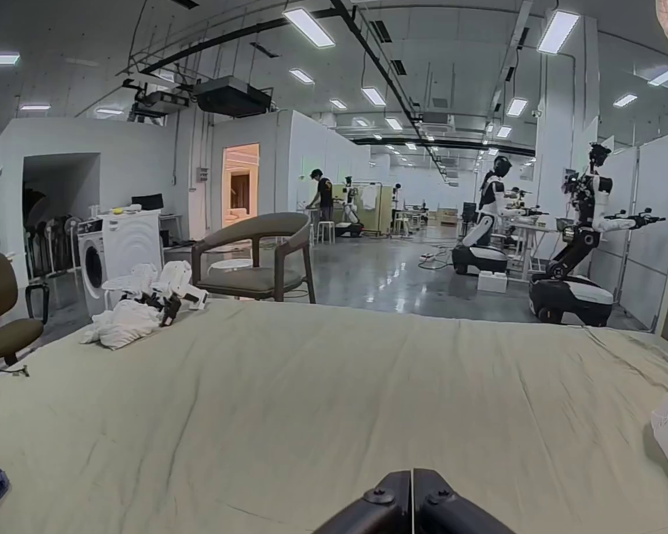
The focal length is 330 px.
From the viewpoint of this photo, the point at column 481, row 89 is 6705 millimetres away.
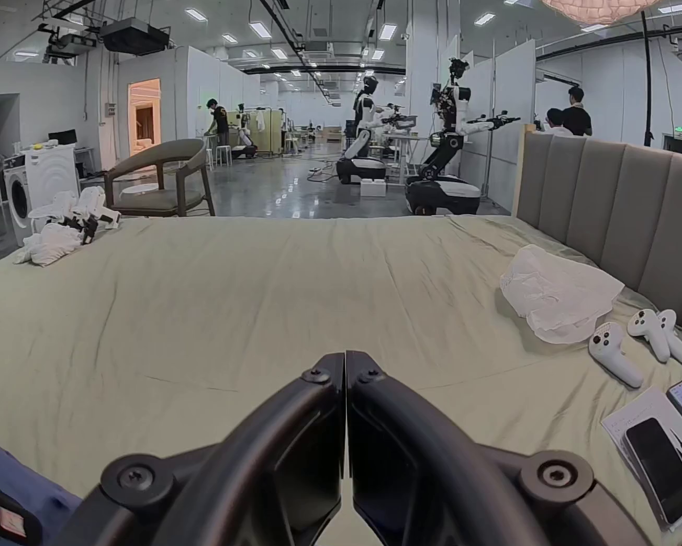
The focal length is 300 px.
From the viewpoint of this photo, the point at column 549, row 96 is 5724 millimetres away.
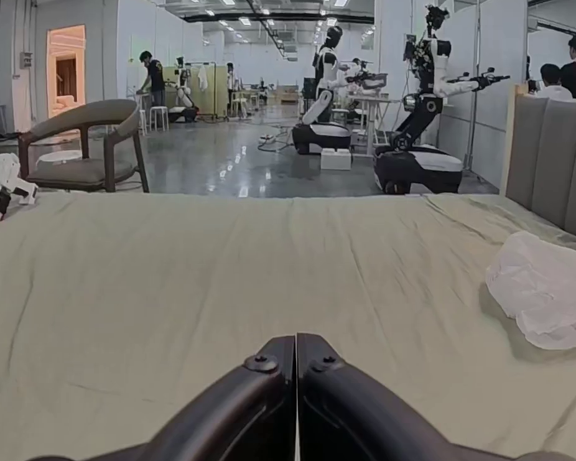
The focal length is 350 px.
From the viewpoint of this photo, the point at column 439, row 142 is 4059 millimetres away.
